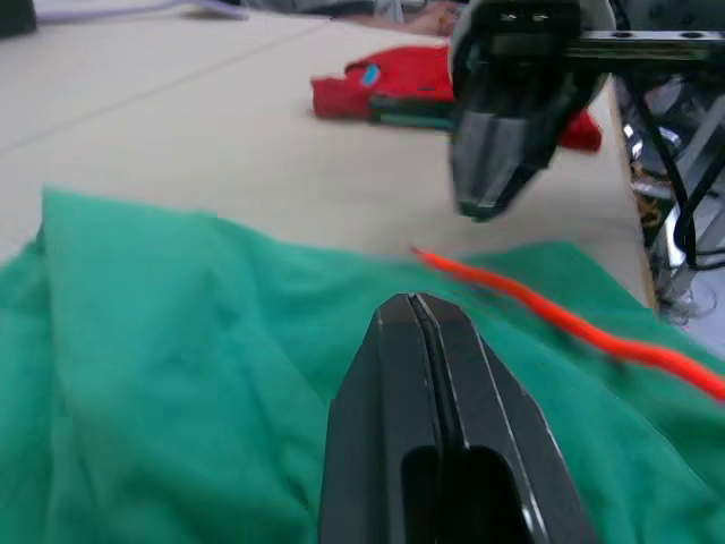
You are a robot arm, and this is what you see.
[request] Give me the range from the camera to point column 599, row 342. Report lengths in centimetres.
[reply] About 15 cm
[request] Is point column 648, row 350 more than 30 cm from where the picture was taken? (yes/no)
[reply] No
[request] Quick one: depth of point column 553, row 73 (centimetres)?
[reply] About 16 cm
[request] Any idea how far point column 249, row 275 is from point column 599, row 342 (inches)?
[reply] About 5 in
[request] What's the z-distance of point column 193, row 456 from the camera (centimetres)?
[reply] About 9 cm
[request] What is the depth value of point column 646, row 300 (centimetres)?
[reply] About 19 cm
